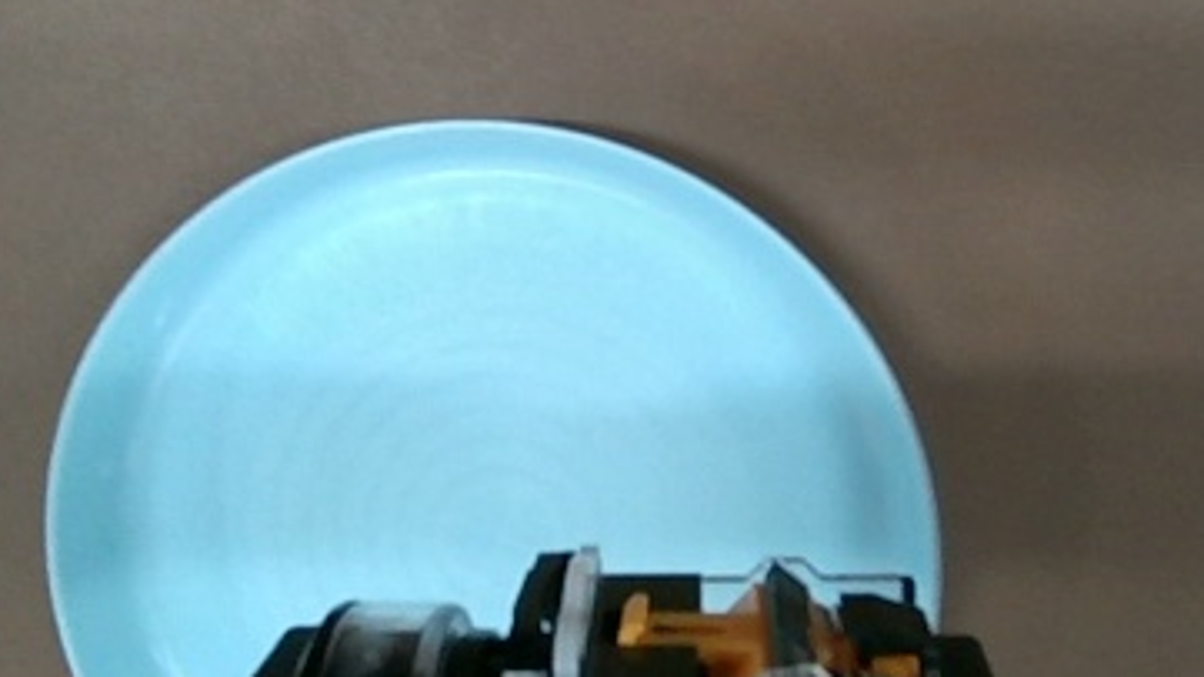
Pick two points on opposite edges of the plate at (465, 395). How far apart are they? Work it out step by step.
Physical span: about 17.1 cm
Edge pixels: (51, 490), (865, 327)
Span in pixels = sqrt((865 - 51)^2 + (490 - 327)^2) = 830 px
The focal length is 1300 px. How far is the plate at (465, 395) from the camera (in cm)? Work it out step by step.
Depth = focal length * physical span / span in pixels = 1300 * 17.1 / 830 = 26.8 cm
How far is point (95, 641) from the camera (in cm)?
27.4
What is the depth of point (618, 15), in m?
0.267
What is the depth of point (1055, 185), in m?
0.268
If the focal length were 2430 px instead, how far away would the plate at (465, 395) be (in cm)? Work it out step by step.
Depth = focal length * physical span / span in pixels = 2430 * 17.1 / 830 = 50.1 cm
